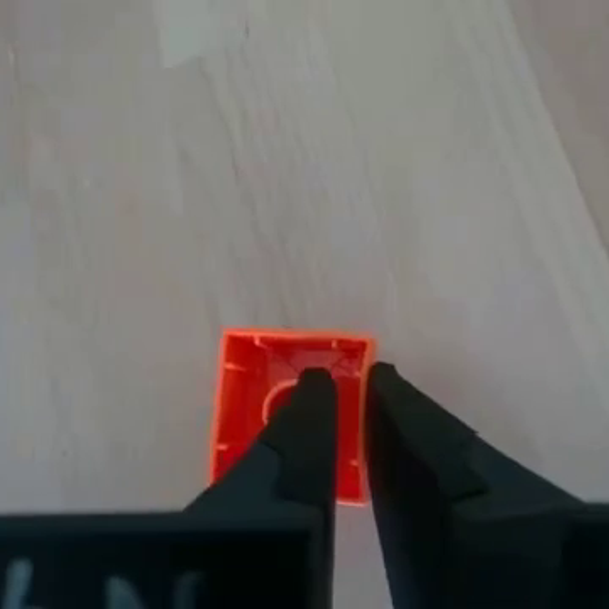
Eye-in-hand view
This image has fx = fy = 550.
Lining my fingers up with the upturned orange block at x=246, y=384 takes a sideways move of 2.2 cm left.
According to the wrist camera, the upturned orange block at x=246, y=384 sits relative to the claw's center line at 0.2 cm up.
